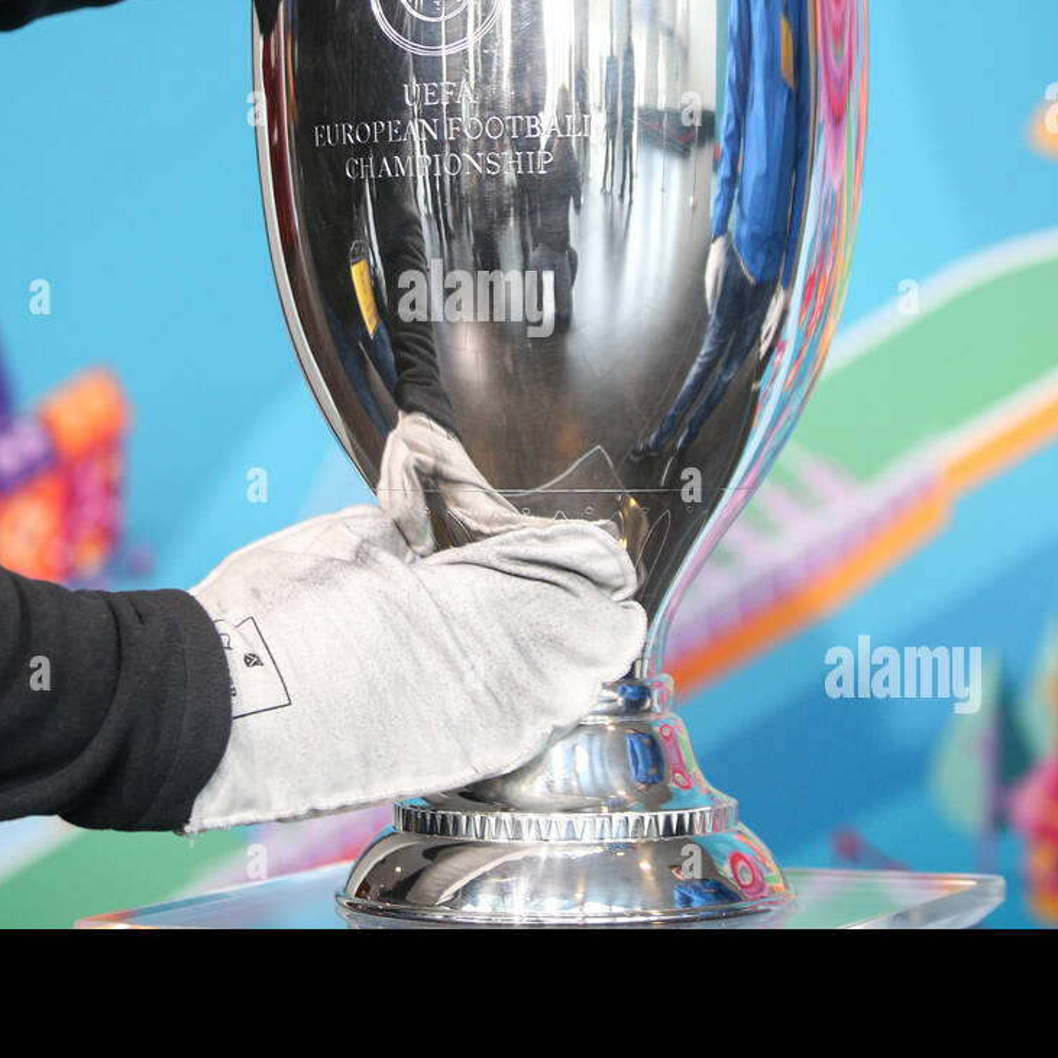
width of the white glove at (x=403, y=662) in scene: 11 cm.
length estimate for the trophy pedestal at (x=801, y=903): 37 cm.
